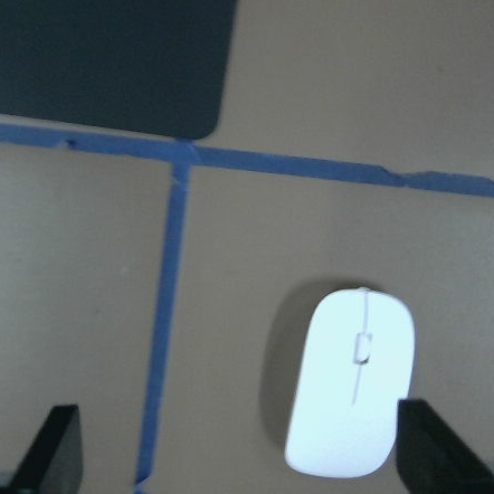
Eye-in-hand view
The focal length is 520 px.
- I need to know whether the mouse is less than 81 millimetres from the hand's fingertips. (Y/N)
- N
